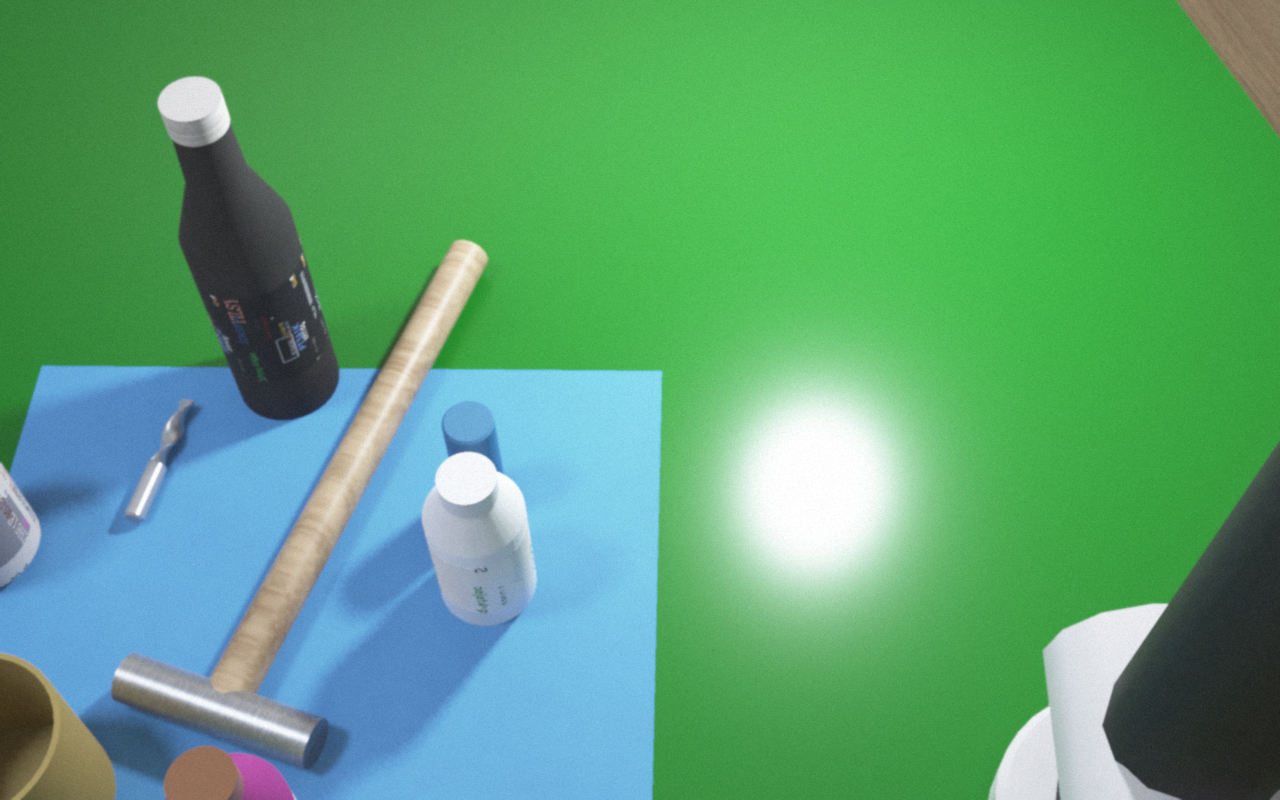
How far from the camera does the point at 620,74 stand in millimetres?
1072

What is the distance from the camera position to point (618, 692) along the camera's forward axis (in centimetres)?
81.0

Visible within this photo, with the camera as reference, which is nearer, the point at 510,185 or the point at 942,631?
the point at 942,631

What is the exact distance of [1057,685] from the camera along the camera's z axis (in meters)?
0.692

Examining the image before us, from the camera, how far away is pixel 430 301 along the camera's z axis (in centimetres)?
92.8

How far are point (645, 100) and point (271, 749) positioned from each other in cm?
50.8

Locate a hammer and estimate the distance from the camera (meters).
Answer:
(305, 554), 0.833 meters

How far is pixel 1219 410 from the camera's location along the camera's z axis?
2.963 ft

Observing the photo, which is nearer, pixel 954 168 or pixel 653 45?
pixel 954 168

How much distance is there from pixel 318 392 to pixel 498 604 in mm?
183

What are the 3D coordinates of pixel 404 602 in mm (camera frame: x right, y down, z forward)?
(-128, 110, 843)

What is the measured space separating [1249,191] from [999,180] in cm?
15.9

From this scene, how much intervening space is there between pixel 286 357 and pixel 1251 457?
21.65 inches

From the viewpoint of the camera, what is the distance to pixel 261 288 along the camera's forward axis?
2.675ft

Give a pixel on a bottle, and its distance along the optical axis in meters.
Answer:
(247, 262), 0.798 meters

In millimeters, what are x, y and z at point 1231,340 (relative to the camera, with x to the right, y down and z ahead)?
(356, -36, 932)

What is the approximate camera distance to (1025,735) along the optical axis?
75.6cm

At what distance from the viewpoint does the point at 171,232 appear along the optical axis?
0.998 meters

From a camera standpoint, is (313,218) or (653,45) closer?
(313,218)
